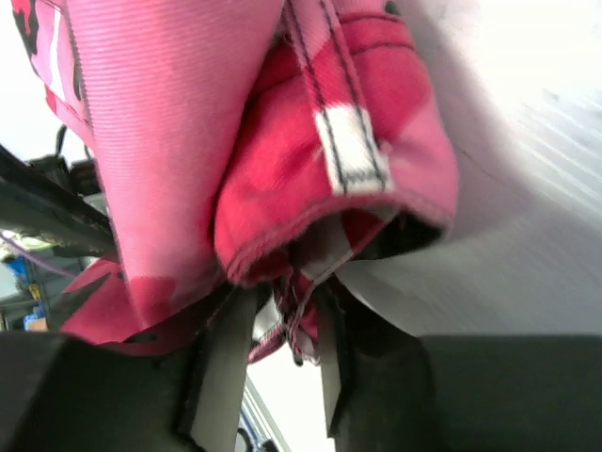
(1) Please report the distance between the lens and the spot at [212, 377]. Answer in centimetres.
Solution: 7.3 cm
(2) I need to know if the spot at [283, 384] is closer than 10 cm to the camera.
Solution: No
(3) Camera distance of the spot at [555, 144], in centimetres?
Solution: 7.3 cm
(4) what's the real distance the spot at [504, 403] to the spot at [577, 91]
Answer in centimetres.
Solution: 6.5 cm
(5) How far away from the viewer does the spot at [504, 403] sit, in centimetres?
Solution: 3.0 cm
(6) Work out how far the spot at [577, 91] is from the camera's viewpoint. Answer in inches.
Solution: 2.7 in
